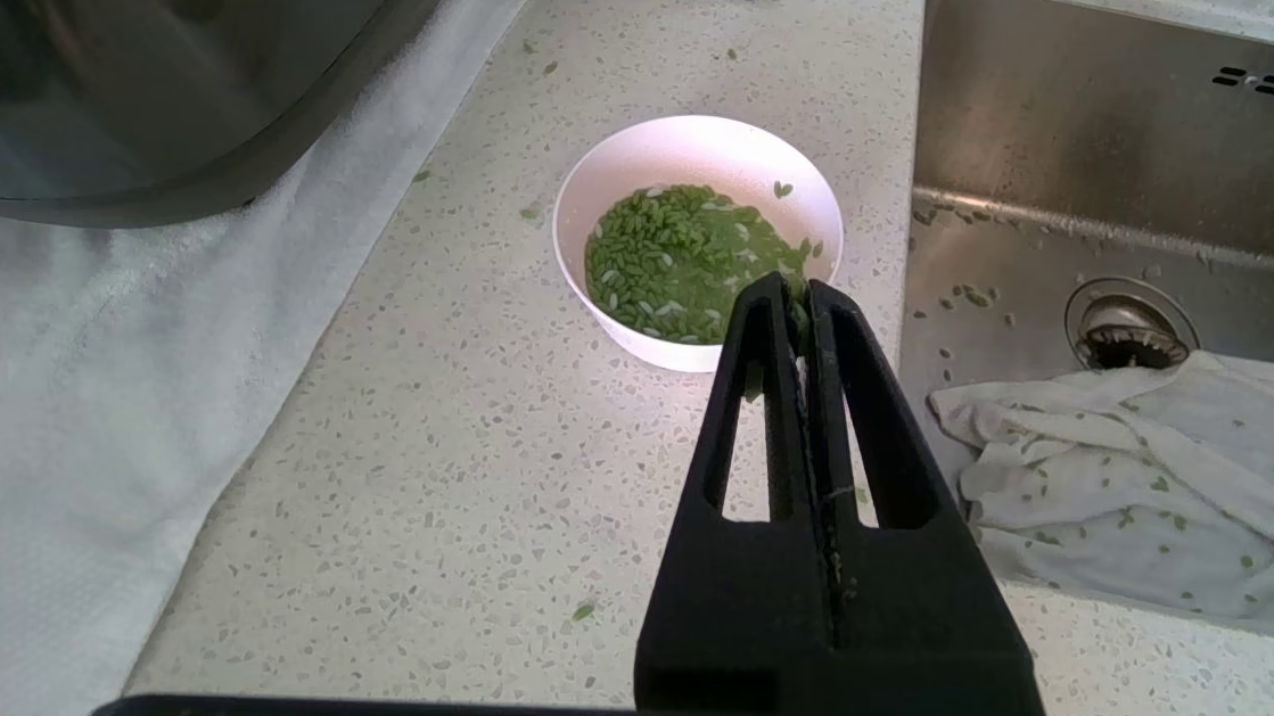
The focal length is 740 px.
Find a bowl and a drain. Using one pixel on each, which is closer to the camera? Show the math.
Bowl: at (721, 153), depth ≈ 36.0 cm
Drain: at (1126, 323), depth ≈ 63.4 cm
Compare the depths: 36.0 < 63.4
Closer: bowl
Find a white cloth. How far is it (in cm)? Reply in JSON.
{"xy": [1192, 488], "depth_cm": 50.7}
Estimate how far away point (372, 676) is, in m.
0.28
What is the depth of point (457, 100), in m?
0.41
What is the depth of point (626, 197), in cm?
36.5
